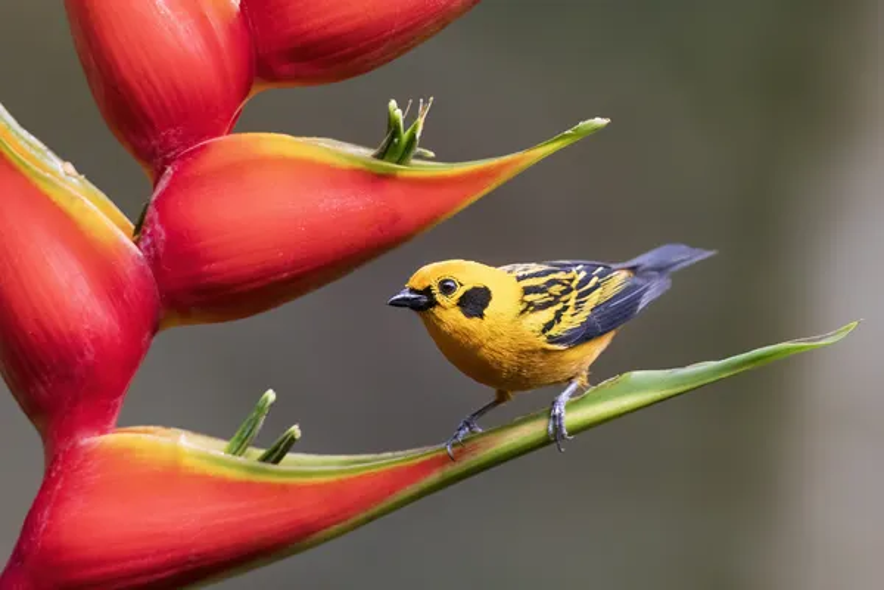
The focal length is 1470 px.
> The heliconia flower located at (296,216), length end to end?
6.1 in
> Find the depth of the golden tanager bird.
24.6 in
